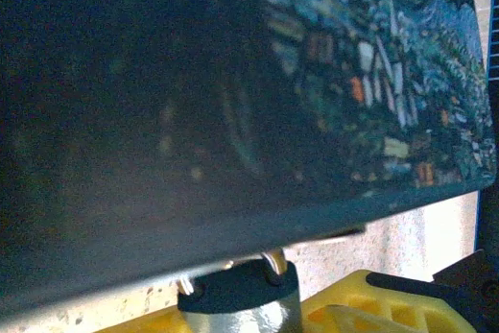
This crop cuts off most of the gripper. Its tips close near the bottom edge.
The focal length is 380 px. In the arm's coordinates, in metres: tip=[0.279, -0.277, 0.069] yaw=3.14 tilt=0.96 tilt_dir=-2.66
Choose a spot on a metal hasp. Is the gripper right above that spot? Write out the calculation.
Metal hasp: pixel (242, 312)
Where the gripper would land: (261, 323)
Gap right in the image ≈ -0.014 m
Gap up in the image ≈ 0.009 m
Image right, in the arm's axes = (cos(yaw), sin(yaw)) = (cos(3.14), sin(3.14)) = (-1.000, 0.002)
Image up, in the arm's axes = (-sin(yaw), cos(yaw)) = (-0.002, -1.000)
Move = gap right × image right + gap up × image up = -0.014 × (-1.000, 0.002) + 0.009 × (-0.002, -1.000) = (0.014, -0.009) m
Goal = tip + move = (0.279, -0.277) + (0.014, -0.009) = (0.293, -0.286) m
Distance to move = √(0.014² + (-0.009)²) = 0.017 m
Lined up (within 0.02 m)? 0.017 < 0.02, so yes
